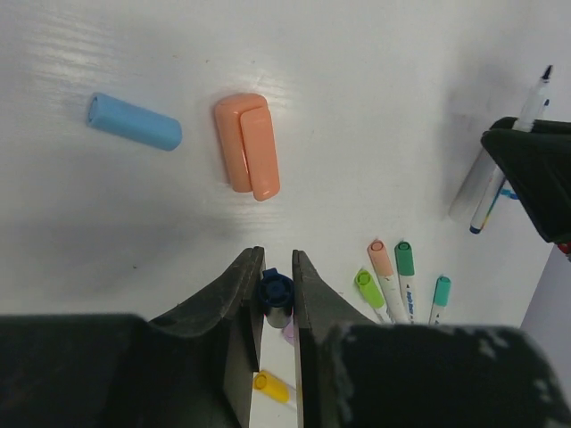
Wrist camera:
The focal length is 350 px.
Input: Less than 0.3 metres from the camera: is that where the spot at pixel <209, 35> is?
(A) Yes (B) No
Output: A
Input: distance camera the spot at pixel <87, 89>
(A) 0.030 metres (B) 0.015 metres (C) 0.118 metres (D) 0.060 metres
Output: C
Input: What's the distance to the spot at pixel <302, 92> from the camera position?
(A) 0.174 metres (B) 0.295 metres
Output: A
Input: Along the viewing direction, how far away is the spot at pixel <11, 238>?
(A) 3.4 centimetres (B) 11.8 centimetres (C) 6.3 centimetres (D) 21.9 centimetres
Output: B
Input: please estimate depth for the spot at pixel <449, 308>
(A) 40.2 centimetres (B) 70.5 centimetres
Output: A
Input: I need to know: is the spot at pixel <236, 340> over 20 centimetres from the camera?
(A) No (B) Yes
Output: A
